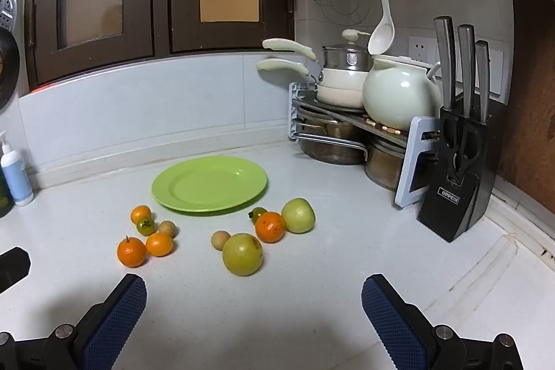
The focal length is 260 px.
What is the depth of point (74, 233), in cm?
37.3
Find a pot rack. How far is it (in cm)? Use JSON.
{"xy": [418, 163], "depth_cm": 39.6}
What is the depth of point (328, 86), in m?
0.534
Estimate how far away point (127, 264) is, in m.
0.306
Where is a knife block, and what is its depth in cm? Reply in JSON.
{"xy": [453, 198], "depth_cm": 31.9}
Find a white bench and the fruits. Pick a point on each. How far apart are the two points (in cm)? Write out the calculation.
White bench: pixel (293, 312), depth ≈ 25.9 cm
Fruits: pixel (242, 253), depth ≈ 29.1 cm
Gap across the image ≈ 8.1 cm
Depth gap = 29.1 − 25.9 = 3.2 cm
Total distance = √(gap across the image² + depth gap²) = √(8.1² + 3.2²) = 8.7 cm
